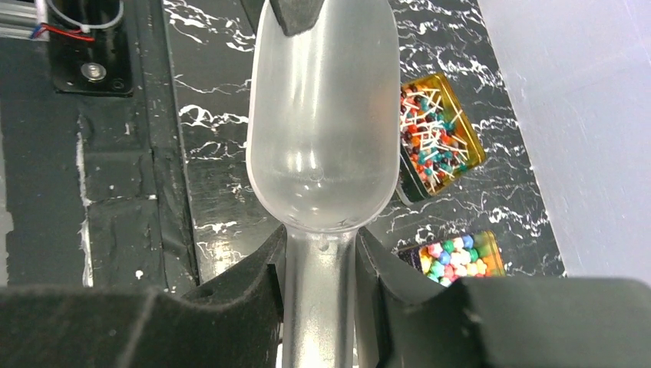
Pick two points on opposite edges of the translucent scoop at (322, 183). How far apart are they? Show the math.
True size ~ 5.2 cm
Opposite edges: (252, 183), (395, 183)
Apparent size = 395 - 252 = 143 px
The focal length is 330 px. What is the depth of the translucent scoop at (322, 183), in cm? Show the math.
Depth = focal length * true size / apparent size = 330 * 5.2 / 143 = 12.0 cm
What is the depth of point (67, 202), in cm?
30.6
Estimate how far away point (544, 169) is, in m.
0.707
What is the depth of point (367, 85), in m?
0.132
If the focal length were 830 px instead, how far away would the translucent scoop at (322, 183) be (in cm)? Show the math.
Depth = focal length * true size / apparent size = 830 * 5.2 / 143 = 30.2 cm
